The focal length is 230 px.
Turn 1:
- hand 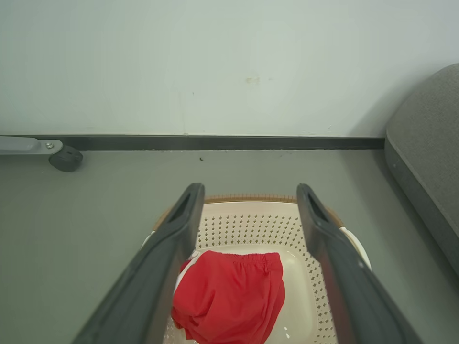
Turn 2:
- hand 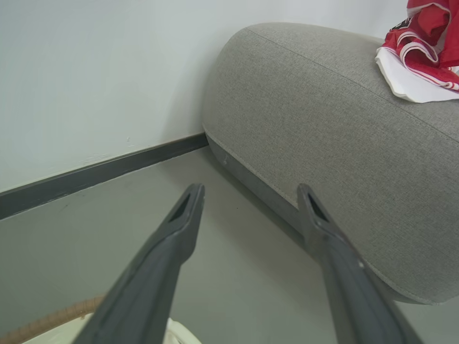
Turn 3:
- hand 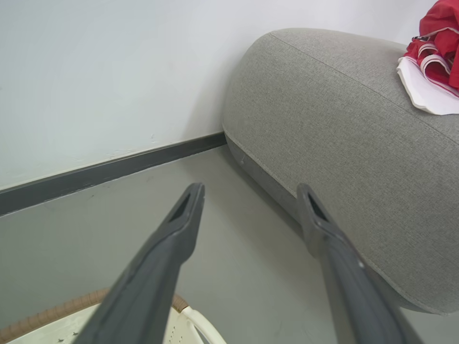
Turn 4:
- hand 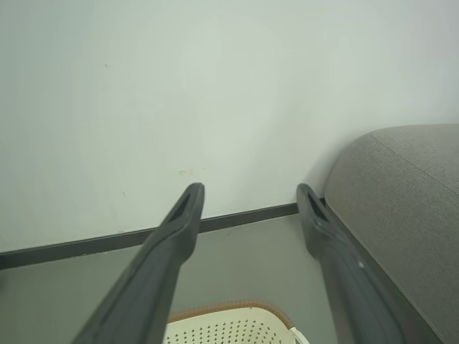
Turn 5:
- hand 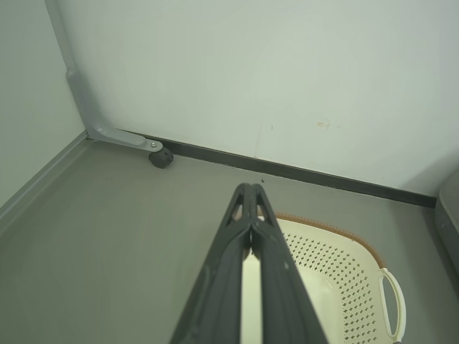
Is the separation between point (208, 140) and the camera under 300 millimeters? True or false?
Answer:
false
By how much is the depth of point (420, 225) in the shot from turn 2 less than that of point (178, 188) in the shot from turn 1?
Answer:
290 millimeters
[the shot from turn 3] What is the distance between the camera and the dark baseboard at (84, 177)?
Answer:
449 millimeters
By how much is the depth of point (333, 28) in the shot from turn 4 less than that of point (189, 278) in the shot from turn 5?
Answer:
70 millimeters
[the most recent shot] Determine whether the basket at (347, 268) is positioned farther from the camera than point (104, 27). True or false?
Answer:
false
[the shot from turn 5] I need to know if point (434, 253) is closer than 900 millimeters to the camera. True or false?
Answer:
true
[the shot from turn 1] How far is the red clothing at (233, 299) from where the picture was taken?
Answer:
331 millimeters
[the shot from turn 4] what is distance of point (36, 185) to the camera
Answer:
431 millimeters
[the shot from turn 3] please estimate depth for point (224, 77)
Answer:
514 millimeters
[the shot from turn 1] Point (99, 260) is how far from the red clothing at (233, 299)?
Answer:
279 millimeters
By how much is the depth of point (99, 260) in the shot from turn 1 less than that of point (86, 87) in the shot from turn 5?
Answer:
164 millimeters
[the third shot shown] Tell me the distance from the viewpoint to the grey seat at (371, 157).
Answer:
309 millimeters
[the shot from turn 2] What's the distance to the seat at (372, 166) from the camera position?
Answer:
297 millimeters
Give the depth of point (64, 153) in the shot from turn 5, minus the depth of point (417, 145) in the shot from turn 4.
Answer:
162 millimeters
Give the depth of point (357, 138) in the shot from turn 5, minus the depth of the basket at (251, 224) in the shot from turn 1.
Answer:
159 millimeters
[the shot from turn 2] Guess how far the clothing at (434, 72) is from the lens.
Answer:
311 millimeters
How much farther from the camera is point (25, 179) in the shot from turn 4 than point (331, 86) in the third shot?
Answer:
81 millimeters
